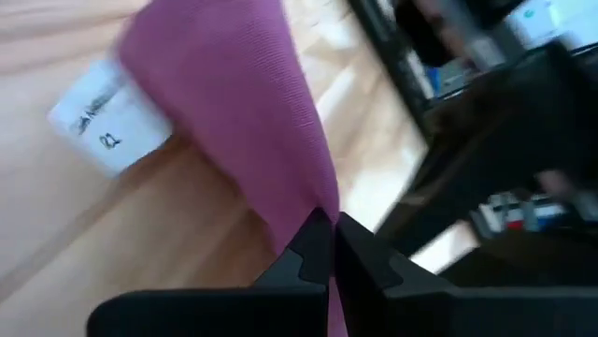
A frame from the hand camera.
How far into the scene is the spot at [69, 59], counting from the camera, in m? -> 0.136 m.
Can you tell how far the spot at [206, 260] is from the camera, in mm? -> Looks like 160 mm.
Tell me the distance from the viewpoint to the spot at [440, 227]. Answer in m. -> Roughly 0.094 m.
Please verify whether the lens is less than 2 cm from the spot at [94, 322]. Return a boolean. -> False
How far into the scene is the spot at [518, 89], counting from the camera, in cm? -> 8.3 cm.
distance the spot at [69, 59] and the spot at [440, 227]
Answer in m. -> Somewhere around 0.168 m.
